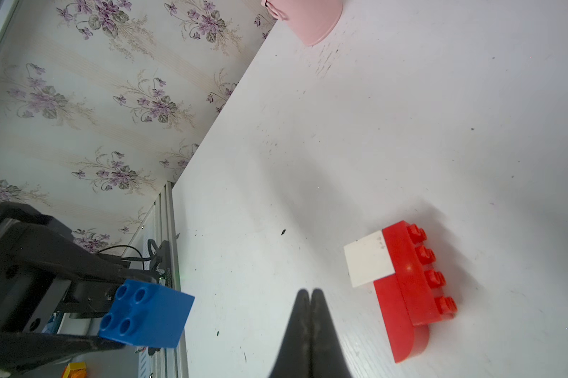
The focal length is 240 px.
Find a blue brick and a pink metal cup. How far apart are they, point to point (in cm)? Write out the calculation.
Blue brick: pixel (146, 317), depth ≈ 14.8 cm
Pink metal cup: pixel (301, 0), depth ≈ 37.5 cm
Gap in the image plane ≈ 34.0 cm
Depth gap = 37.5 - 14.8 = 22.7 cm
Distance = sqrt(gap in the image plane^2 + depth gap^2) = sqrt(34.0^2 + 22.7^2) = 40.9 cm
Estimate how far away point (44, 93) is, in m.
0.51
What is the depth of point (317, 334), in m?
0.07
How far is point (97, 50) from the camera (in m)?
0.51
